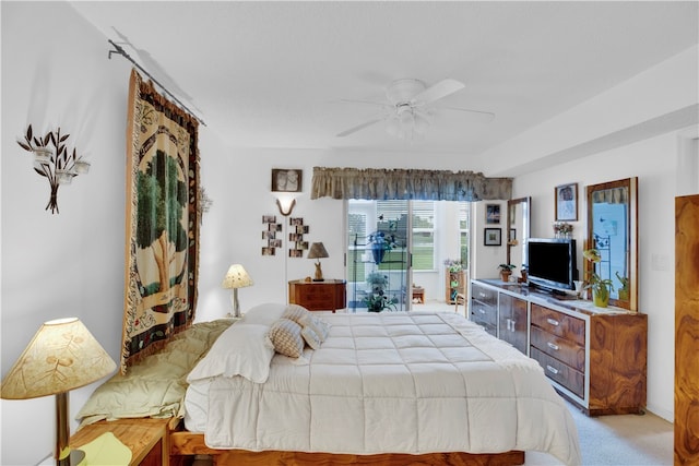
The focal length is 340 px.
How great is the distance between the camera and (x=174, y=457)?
6.30 feet

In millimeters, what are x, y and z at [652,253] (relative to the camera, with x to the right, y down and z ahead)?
(2476, 170, 2816)

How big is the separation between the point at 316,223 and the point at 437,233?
356cm

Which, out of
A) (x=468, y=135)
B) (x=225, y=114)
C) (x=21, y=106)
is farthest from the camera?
(x=468, y=135)

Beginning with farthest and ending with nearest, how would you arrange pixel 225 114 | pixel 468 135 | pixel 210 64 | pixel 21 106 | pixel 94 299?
pixel 468 135, pixel 225 114, pixel 210 64, pixel 94 299, pixel 21 106

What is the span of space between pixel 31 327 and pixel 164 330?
902mm

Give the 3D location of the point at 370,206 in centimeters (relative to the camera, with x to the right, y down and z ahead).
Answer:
(29, -36, 471)

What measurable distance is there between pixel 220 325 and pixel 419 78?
2.47 m

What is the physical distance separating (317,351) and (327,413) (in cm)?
48

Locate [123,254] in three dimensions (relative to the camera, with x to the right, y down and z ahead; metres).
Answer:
(-1.38, 0.13, 2.12)

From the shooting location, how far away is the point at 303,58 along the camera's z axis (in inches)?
84.9

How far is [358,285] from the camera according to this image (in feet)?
15.5

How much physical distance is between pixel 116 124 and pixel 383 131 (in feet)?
7.91

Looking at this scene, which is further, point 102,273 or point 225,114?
point 225,114

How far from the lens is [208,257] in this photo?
3.62 meters

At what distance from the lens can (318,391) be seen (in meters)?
1.93

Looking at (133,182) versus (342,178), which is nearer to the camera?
(133,182)

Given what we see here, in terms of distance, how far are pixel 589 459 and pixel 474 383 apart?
1100mm

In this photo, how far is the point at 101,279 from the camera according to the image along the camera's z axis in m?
1.92

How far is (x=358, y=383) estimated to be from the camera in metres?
1.96

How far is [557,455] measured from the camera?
6.16 feet

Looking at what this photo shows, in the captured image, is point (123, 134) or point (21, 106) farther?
point (123, 134)

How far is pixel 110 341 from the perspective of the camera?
2006 mm
